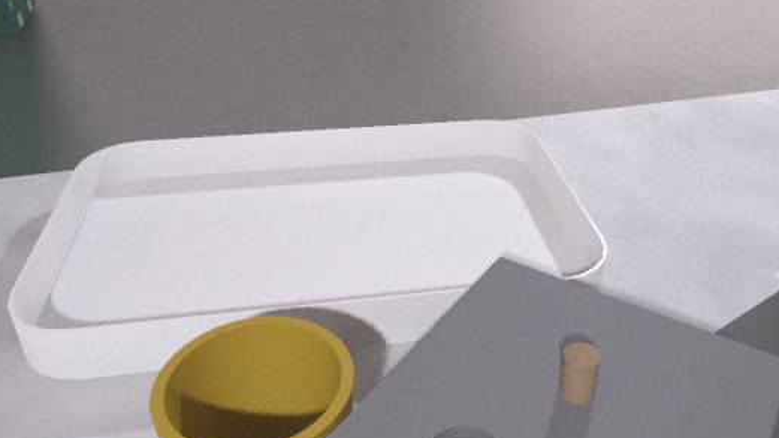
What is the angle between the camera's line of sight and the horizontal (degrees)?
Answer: about 33 degrees
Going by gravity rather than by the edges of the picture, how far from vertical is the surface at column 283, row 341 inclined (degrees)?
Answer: about 5 degrees
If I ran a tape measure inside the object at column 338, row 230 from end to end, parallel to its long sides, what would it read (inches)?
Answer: about 11.8 inches
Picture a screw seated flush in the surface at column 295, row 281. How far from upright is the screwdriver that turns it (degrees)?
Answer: about 0 degrees
